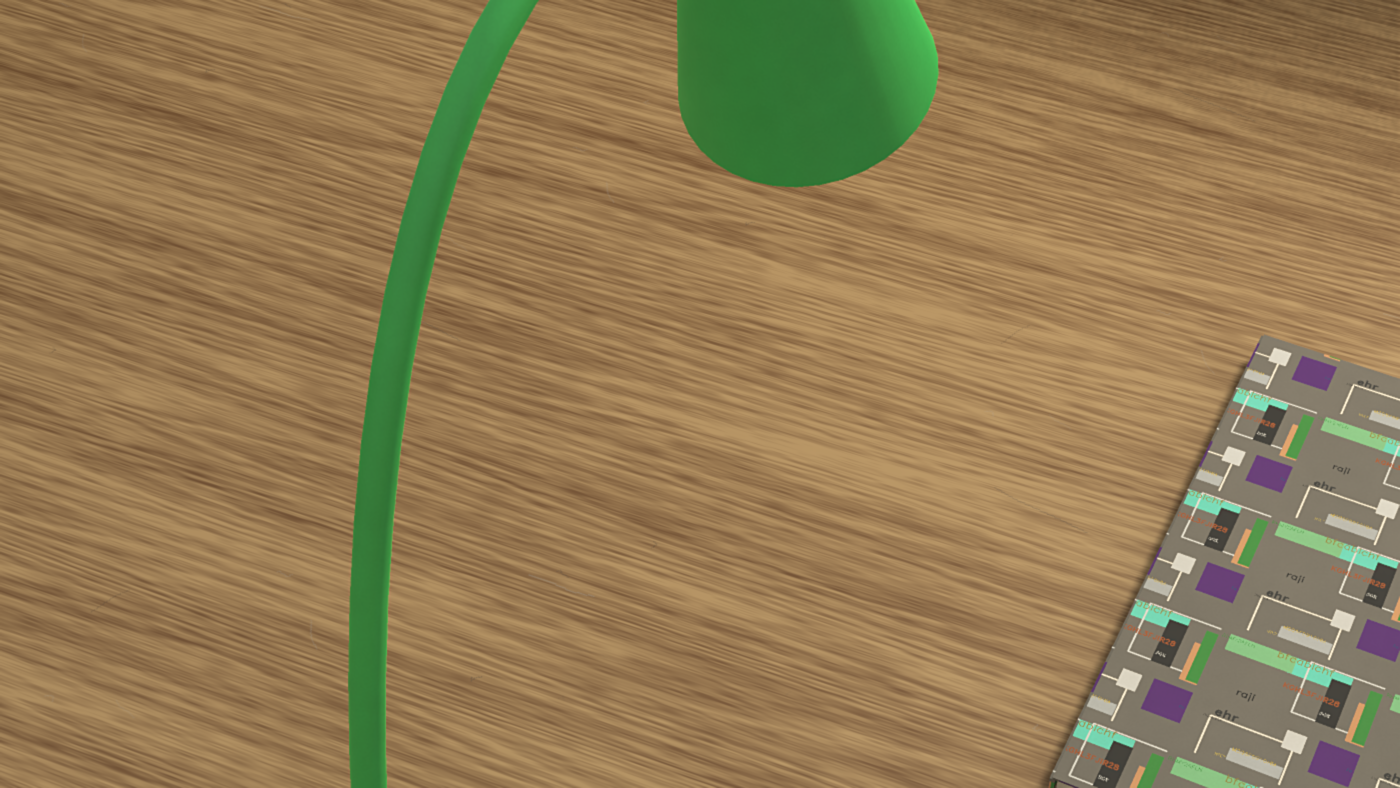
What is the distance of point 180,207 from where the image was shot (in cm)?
107.8

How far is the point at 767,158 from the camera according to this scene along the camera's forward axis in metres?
0.663

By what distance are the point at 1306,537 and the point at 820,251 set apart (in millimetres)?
246

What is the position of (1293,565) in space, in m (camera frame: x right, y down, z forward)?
(0.221, 0.064, 0.925)

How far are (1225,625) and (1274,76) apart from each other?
13.49 inches

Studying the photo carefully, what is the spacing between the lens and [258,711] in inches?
35.03

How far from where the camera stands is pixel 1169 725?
873 millimetres

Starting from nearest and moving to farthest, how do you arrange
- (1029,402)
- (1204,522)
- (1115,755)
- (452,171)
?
(452,171)
(1115,755)
(1204,522)
(1029,402)

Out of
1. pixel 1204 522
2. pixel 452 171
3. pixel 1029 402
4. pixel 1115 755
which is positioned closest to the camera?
pixel 452 171

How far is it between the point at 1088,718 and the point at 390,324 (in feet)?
1.292

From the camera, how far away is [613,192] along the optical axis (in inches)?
42.79

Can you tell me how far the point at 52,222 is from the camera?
42.13 inches

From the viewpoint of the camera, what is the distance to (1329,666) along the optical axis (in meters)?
0.892

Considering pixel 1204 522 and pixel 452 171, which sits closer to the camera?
pixel 452 171

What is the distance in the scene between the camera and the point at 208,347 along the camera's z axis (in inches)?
40.07

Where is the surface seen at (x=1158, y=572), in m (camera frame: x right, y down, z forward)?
(0.170, 0.066, 0.922)

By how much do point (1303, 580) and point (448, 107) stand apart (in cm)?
48.3

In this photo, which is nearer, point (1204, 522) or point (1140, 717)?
point (1140, 717)

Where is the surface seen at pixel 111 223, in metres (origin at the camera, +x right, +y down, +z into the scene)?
(-0.253, -0.073, 1.070)

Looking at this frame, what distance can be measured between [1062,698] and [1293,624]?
0.294 ft

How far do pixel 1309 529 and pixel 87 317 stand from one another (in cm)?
49.9

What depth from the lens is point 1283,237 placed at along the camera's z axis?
107.0 centimetres
